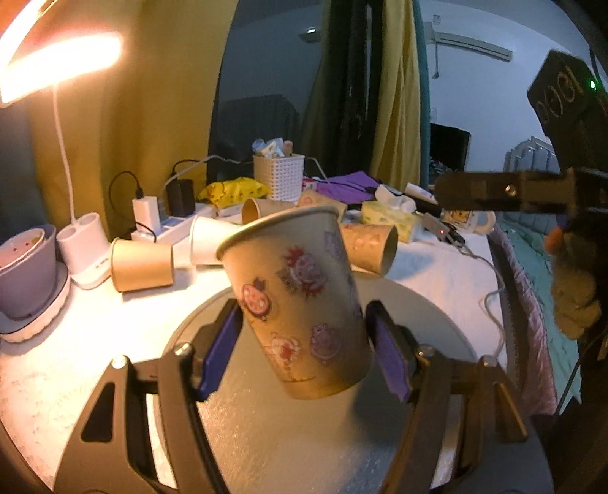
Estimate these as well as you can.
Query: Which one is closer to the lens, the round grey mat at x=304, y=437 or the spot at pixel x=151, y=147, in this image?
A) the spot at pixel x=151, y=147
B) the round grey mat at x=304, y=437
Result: B
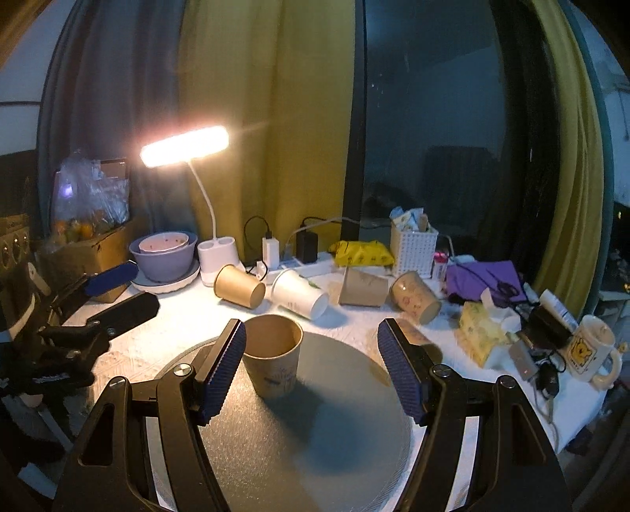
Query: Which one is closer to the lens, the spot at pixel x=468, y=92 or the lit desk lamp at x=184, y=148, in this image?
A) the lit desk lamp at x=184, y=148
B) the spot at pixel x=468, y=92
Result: A
